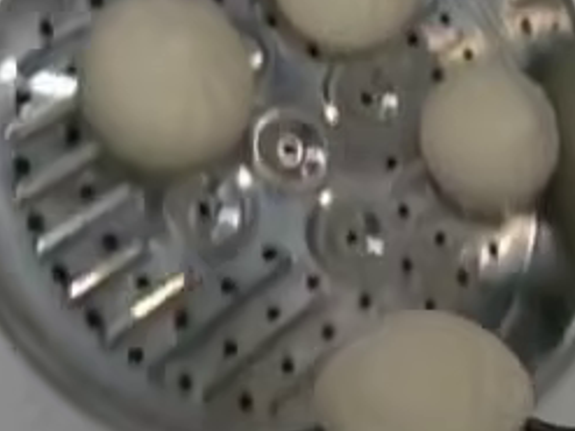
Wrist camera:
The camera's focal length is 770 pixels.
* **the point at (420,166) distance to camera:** 39 cm.
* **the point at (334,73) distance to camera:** 39 cm.
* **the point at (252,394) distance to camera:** 35 cm.
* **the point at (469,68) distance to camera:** 40 cm.
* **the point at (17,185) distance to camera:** 34 cm.
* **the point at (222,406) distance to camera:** 34 cm.
